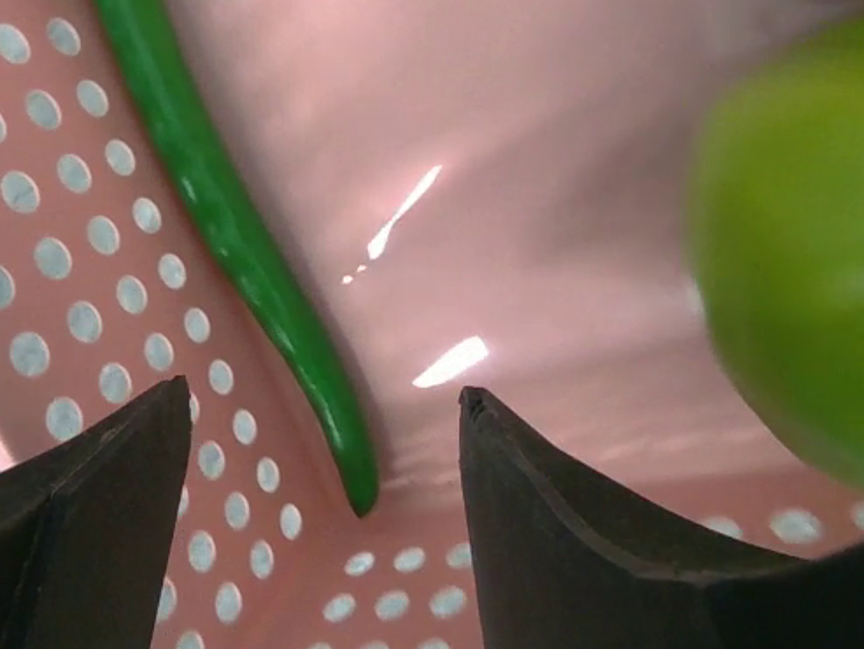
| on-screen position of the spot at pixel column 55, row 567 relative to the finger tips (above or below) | below |
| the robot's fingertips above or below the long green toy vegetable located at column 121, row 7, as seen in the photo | below |
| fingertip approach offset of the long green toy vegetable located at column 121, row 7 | 0.08 m |
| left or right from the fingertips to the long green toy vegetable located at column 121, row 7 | left |
